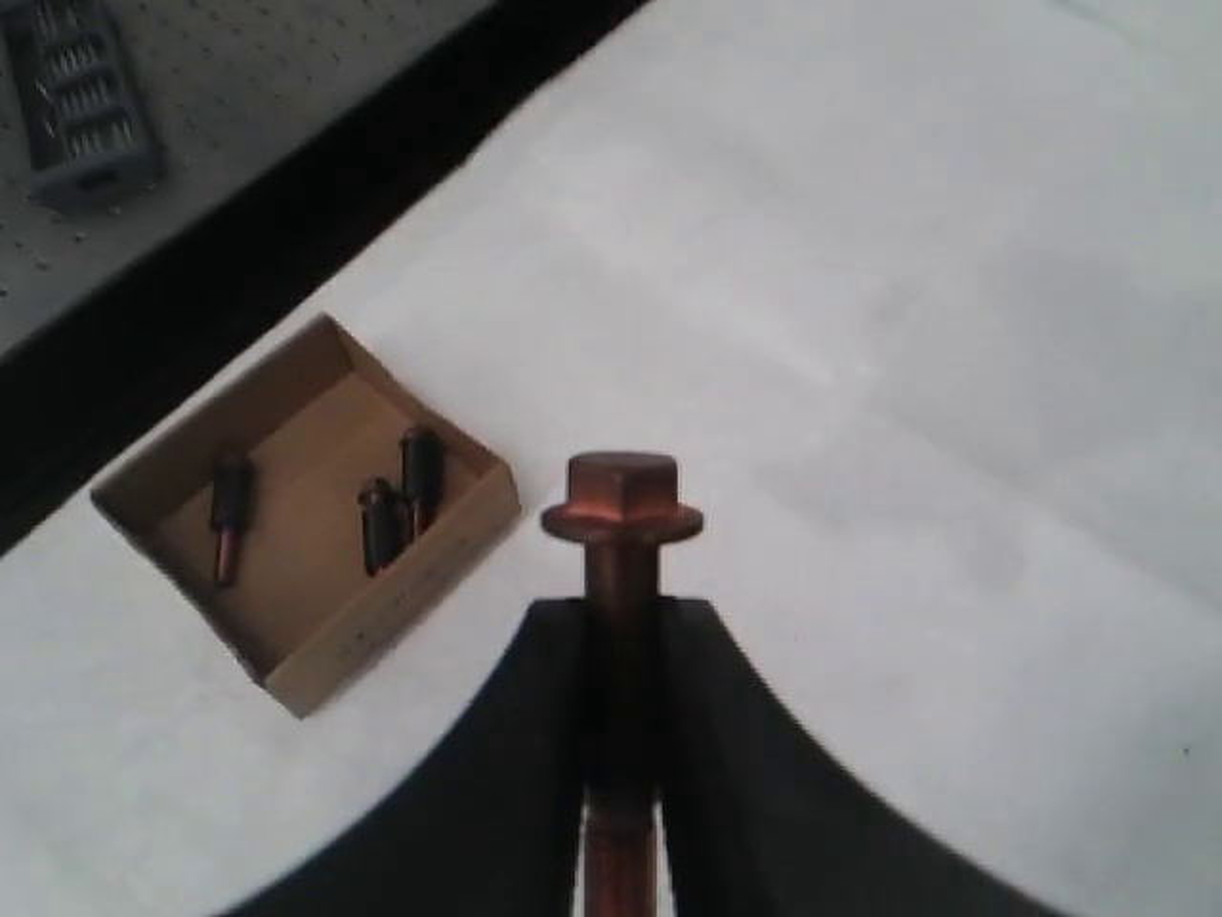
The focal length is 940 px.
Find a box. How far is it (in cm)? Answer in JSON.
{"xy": [413, 581], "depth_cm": 45.6}
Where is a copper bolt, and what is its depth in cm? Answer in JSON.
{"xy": [621, 511], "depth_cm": 10.9}
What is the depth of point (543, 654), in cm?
9.8
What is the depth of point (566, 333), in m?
0.56
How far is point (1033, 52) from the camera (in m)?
0.65
